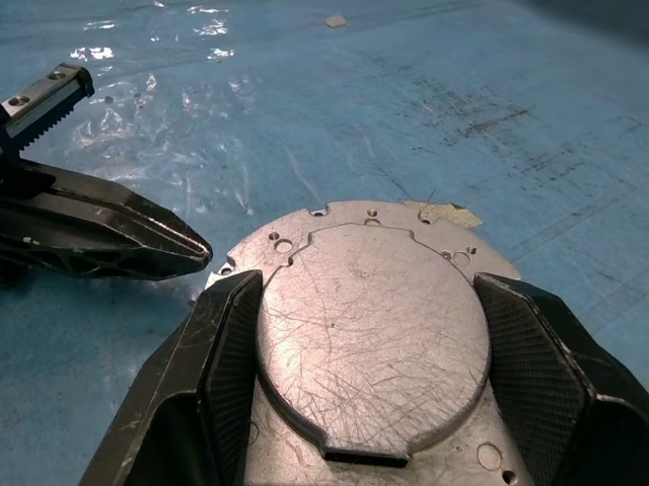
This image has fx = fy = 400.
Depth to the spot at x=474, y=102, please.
0.258 metres
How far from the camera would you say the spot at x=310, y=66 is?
0.287 metres
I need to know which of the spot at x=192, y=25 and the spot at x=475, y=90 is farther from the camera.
The spot at x=192, y=25
